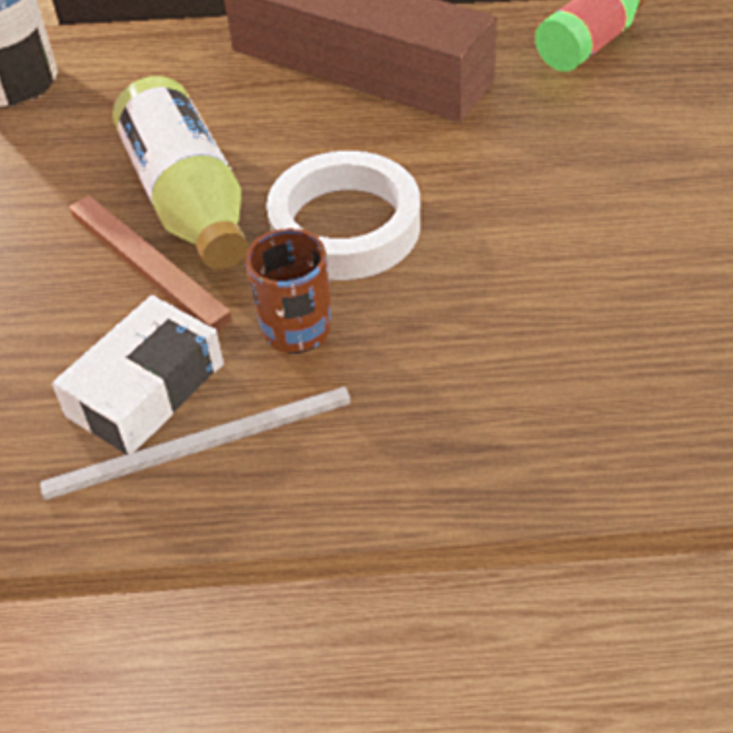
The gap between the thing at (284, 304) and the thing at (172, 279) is 2.0 cm.
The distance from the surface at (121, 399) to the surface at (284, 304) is 10.6 cm.
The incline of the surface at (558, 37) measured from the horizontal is 90 degrees.
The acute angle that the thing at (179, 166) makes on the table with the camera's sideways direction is 66 degrees.
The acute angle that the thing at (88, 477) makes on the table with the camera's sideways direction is 19 degrees.
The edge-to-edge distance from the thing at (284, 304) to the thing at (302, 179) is 2.3 cm.
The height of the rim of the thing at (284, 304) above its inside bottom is 6.2 cm.
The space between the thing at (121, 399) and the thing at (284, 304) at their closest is 2.8 cm.
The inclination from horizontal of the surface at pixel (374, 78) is 90 degrees.
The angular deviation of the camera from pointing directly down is 39 degrees.
